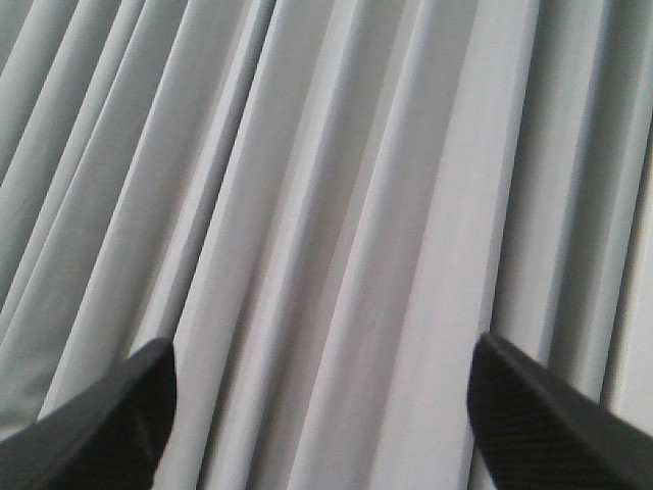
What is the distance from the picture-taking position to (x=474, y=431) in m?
0.114

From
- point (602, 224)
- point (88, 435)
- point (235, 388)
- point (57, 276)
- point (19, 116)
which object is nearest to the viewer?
point (88, 435)

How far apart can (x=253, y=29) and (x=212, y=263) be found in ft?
1.293

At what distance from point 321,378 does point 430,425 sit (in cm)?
16.2

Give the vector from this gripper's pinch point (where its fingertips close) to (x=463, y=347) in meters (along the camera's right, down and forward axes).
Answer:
(0.185, 0.126, 0.580)

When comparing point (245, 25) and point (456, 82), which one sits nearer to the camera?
point (456, 82)

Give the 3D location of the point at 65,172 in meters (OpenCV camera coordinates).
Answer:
(-0.460, -0.108, 0.875)

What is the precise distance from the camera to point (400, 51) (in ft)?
2.595

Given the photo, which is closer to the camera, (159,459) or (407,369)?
(159,459)

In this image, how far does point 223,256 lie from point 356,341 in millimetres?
238

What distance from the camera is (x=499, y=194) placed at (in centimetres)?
70.5

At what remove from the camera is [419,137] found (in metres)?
0.766

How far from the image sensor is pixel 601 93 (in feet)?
2.396

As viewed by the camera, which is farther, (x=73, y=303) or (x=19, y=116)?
(x=19, y=116)

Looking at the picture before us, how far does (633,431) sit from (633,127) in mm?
750

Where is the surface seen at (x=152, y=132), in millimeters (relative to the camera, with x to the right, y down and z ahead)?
(-296, -170, 834)

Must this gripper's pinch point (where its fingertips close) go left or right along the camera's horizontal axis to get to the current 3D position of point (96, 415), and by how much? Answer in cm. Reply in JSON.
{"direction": "left", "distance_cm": 3.8}

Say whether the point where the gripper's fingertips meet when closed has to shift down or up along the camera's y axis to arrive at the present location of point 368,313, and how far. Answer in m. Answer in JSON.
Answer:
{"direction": "down", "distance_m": 0.085}

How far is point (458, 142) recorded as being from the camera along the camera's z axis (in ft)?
2.466

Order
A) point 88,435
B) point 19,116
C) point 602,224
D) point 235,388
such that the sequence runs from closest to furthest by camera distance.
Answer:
1. point 88,435
2. point 602,224
3. point 235,388
4. point 19,116

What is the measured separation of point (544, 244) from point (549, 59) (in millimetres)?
278

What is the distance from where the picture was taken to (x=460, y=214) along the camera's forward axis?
2.399ft

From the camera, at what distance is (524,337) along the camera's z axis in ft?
2.279

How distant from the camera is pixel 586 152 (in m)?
0.727

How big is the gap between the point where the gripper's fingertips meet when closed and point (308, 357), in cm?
64.9

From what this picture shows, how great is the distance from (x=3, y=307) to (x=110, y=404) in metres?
0.902

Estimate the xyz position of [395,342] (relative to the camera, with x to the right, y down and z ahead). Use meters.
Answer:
(0.097, 0.161, 0.746)
